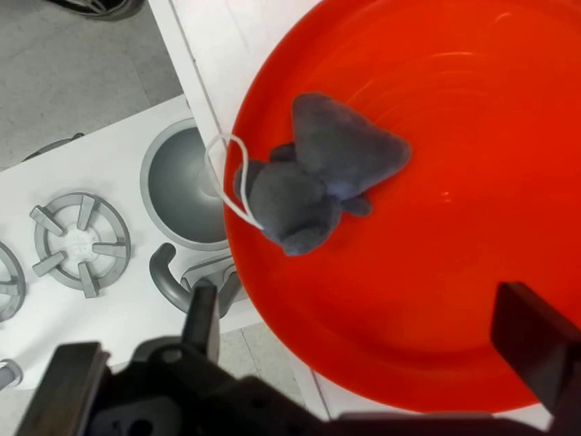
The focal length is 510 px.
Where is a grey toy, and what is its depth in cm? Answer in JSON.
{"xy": [345, 154], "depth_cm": 19.2}
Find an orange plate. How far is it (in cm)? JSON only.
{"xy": [541, 94], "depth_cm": 19.7}
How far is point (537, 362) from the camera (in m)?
0.137
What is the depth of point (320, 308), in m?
0.230
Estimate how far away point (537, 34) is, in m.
0.192
